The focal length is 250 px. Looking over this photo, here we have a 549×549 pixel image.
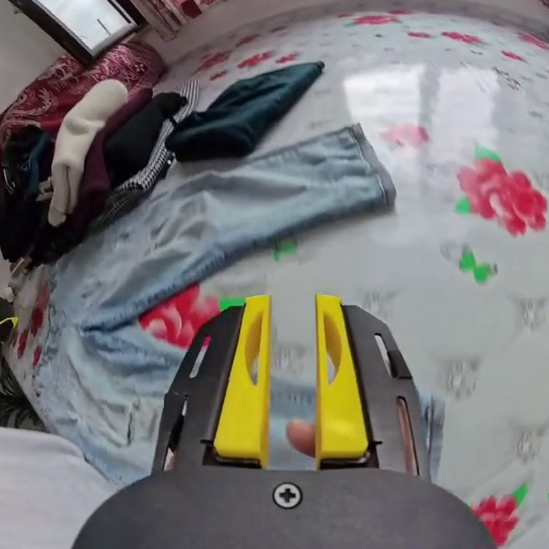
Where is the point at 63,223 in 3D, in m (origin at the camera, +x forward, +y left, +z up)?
(0.521, 0.560, 0.153)

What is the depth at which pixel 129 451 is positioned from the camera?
26.9 cm

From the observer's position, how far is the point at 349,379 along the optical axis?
2.83 inches

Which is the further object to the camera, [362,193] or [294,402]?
[362,193]

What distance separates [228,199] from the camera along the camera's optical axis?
1.268 ft

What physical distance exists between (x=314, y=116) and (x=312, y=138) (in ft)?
0.23

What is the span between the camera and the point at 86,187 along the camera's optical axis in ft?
1.36

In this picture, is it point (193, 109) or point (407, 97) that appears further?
point (193, 109)

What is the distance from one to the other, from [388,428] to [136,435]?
0.37 meters

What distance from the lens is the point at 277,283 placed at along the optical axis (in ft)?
0.94

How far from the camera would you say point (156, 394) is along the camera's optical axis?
27.9cm

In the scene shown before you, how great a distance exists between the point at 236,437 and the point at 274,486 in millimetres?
19

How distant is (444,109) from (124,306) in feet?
2.02

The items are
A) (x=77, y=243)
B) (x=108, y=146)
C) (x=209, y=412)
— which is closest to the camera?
(x=209, y=412)

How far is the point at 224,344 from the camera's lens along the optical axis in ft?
0.29

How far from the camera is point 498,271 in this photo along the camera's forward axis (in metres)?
0.20

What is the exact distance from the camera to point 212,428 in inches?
2.34

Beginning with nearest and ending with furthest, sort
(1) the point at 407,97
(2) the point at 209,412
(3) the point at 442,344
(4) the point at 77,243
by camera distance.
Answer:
(2) the point at 209,412
(3) the point at 442,344
(1) the point at 407,97
(4) the point at 77,243

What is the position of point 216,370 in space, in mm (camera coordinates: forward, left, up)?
(77, 20, -32)

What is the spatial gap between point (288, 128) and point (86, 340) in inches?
20.62

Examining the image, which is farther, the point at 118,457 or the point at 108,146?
the point at 108,146

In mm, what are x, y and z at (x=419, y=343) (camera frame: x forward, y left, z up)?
(204, -136, -61)

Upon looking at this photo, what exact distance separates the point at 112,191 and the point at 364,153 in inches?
20.47
